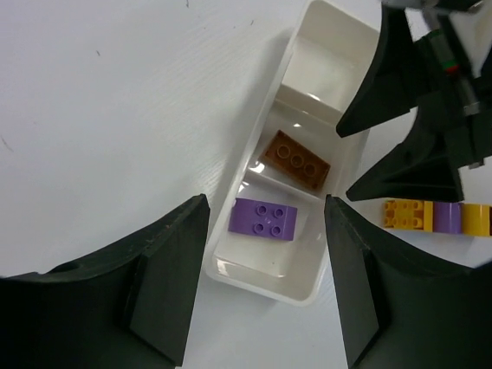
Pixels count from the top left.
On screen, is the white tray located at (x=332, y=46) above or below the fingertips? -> above
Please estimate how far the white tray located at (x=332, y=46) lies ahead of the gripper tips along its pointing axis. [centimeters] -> 25.7 cm
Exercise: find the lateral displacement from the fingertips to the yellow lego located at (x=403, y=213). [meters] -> right: 0.131 m
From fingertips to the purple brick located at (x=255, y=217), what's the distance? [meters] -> 0.160 m
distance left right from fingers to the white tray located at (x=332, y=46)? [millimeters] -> right: 66 mm
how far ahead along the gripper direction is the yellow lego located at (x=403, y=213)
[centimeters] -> 9.6 cm
